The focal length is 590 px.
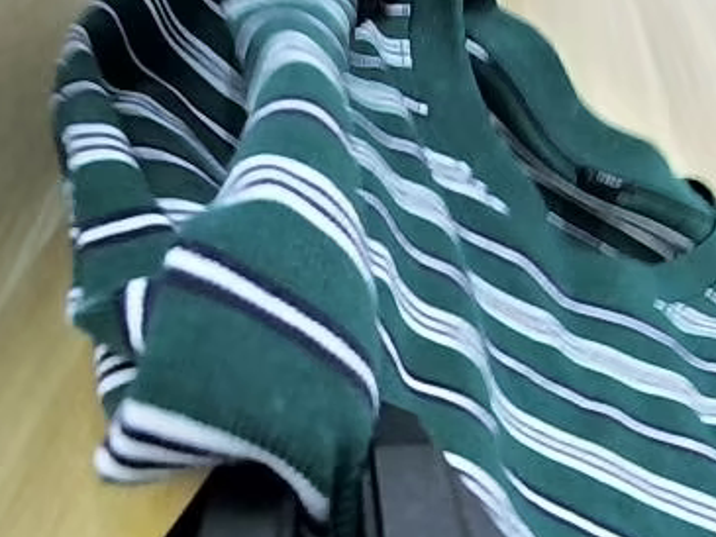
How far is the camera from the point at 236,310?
0.068 meters

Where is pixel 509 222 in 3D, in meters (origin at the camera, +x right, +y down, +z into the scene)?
(0.050, -0.015, 0.202)

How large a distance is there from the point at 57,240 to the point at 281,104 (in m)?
0.058

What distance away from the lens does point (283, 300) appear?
71 mm

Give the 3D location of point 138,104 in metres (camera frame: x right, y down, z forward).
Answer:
(-0.052, -0.038, 0.147)

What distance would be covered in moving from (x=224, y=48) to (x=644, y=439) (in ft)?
0.527

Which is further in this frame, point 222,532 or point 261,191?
point 261,191

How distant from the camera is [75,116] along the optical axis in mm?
138

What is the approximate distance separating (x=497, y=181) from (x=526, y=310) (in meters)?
0.052

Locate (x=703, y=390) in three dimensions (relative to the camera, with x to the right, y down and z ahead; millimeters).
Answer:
(115, 41, 194)

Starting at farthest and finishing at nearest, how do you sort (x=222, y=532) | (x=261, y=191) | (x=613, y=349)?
(x=613, y=349) > (x=261, y=191) > (x=222, y=532)

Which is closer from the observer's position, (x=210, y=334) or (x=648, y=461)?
(x=210, y=334)

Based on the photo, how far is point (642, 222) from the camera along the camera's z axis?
231 millimetres

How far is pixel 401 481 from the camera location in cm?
6.4

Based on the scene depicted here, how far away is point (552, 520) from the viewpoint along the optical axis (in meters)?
0.144

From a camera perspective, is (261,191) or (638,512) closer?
(261,191)

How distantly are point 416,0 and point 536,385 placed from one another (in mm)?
154

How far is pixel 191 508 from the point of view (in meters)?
0.062

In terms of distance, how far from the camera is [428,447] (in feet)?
0.226

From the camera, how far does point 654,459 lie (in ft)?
0.550

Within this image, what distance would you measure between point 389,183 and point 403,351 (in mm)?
60

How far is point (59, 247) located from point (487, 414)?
0.107 meters

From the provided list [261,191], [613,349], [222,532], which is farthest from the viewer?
[613,349]
